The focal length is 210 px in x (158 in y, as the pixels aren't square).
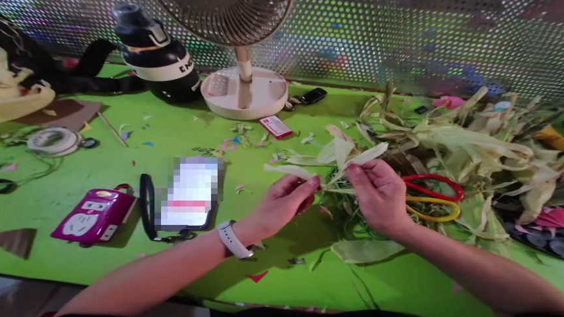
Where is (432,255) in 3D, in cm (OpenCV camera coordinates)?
(18.4, 15.7, 22.6)

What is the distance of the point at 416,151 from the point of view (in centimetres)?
39.8

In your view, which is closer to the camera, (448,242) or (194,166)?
(448,242)

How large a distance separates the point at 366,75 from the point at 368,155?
0.388 meters

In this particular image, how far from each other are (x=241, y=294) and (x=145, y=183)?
282 mm

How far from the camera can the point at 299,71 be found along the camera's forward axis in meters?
0.542

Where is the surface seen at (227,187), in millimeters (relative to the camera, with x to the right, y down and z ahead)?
(-97, 69, 364)

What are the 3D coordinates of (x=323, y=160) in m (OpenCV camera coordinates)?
(0.078, 0.006, 0.390)

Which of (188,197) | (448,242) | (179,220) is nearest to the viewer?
(448,242)

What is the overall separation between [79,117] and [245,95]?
13.76 inches

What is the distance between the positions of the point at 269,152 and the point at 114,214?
281 millimetres

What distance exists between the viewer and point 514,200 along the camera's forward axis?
0.340 meters

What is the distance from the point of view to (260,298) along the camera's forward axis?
248 millimetres

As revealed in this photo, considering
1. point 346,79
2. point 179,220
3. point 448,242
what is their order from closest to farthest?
point 448,242
point 179,220
point 346,79

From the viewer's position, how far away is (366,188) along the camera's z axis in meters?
0.235

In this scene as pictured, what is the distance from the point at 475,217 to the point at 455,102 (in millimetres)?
369

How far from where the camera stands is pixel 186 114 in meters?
0.481

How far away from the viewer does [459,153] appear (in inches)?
12.89

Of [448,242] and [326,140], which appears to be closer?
[448,242]

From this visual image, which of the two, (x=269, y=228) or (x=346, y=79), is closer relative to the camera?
(x=269, y=228)

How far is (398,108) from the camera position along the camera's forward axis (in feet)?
1.568

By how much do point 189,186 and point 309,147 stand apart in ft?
0.815

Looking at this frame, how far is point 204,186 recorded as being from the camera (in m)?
0.365
